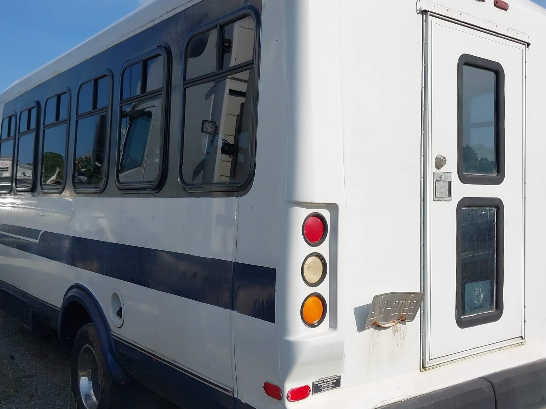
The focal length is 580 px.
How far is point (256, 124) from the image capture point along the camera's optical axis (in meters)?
2.61

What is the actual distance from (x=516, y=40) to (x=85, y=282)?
322 cm

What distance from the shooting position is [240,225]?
265 centimetres

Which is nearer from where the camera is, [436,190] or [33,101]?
[436,190]

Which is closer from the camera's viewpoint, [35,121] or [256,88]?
[256,88]

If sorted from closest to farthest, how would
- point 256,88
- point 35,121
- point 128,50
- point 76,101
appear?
point 256,88, point 128,50, point 76,101, point 35,121

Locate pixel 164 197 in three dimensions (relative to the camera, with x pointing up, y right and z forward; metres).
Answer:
(0.04, -0.61, 3.25)

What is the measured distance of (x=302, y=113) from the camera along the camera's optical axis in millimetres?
2409

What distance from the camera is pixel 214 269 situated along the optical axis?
2795mm

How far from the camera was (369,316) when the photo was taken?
2.68 m

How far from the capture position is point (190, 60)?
3.13 metres

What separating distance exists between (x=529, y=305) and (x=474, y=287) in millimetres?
504

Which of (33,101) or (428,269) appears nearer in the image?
(428,269)

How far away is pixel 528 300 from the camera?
3416 millimetres

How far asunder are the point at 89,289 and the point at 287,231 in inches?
85.4

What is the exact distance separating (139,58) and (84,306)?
1.74m

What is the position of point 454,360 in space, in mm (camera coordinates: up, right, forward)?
(-809, 941, 3053)

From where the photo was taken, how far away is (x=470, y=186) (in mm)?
3117

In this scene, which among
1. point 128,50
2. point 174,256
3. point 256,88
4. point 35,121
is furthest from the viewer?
point 35,121

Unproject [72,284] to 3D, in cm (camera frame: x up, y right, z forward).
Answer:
(-59, -149, 430)

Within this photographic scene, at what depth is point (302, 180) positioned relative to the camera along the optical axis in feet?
7.84

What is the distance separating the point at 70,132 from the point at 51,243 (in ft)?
3.07

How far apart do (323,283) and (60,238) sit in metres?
2.83
